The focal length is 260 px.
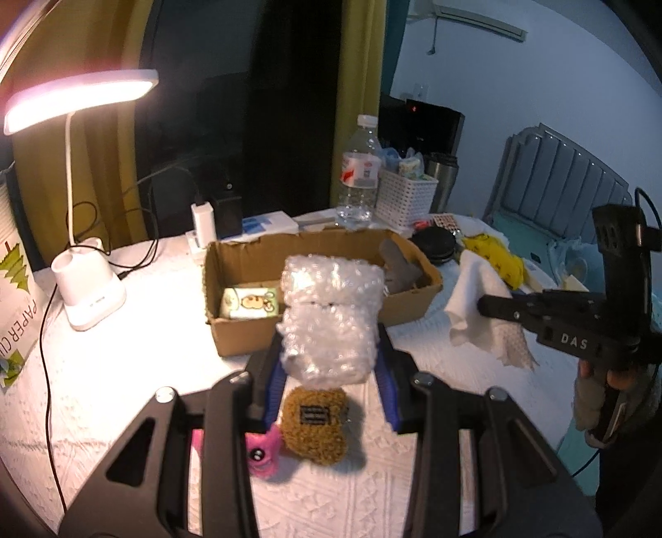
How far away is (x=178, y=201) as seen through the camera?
693mm

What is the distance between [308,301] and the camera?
0.355ft

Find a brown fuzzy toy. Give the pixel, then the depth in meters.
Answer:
(316, 426), 0.165 meters

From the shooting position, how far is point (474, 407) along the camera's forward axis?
6.4 centimetres

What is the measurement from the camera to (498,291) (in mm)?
177

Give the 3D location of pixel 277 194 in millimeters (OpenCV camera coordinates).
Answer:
(-223, -321, 1074)

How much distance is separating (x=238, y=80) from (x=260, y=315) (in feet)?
2.726

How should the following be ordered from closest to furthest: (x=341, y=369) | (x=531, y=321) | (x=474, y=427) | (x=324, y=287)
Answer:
(x=474, y=427), (x=341, y=369), (x=324, y=287), (x=531, y=321)

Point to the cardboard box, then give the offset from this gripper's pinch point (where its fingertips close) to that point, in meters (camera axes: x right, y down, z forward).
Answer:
(231, 265), offset (-0.121, -0.037, 0.172)

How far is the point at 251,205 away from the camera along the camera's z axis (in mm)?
1008

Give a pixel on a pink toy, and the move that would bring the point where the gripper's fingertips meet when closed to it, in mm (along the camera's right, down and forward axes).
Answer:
[264, 452], offset (-46, 101, 14)

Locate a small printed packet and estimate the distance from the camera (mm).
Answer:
[250, 304], 259 mm

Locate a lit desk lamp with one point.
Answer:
(89, 290)

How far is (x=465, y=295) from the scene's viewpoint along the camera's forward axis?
180 millimetres

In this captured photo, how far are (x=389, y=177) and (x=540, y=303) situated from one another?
0.413 metres

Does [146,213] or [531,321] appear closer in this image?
[531,321]

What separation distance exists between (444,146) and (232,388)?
193.1 cm

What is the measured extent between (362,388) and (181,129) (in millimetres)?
787

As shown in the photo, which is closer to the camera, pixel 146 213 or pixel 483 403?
pixel 483 403

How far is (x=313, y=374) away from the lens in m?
0.086

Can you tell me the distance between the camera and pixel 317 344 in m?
0.093

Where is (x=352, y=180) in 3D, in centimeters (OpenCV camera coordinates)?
(3.9, -14.0, 39.4)
